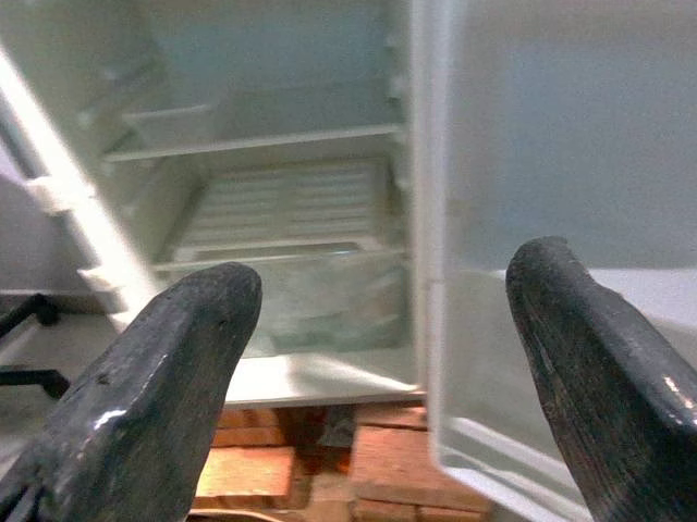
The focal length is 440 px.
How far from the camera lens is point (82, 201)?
0.51 meters

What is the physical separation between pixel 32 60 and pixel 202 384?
20.88 inches

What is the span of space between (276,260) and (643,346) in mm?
575

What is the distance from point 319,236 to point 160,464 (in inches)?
21.87

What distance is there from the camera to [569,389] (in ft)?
0.25

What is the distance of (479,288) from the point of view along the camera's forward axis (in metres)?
0.35

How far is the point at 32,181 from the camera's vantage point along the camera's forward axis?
0.46 meters

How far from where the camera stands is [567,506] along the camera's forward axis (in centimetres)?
44.9

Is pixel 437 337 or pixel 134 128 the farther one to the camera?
pixel 134 128

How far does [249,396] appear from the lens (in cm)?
70.8

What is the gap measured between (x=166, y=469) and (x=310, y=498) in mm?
837

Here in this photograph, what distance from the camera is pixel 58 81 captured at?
485mm

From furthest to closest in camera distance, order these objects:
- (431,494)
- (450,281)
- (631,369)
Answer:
(431,494)
(450,281)
(631,369)

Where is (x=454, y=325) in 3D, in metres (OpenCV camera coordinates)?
(0.091, 0.061, 0.384)

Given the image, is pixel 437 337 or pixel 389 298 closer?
pixel 437 337

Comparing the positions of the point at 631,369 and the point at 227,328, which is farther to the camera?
the point at 227,328

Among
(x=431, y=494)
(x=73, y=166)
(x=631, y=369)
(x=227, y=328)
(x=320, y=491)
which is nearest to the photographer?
(x=631, y=369)

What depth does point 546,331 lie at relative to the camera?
0.08 meters

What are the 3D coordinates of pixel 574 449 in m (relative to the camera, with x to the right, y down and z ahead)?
(0.038, 0.033, 0.075)

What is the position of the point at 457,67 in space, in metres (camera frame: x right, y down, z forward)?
(0.068, -0.119, 0.280)

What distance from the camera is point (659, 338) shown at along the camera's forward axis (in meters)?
0.06

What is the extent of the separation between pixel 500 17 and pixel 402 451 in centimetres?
59.0

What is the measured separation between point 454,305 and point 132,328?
1.073 ft
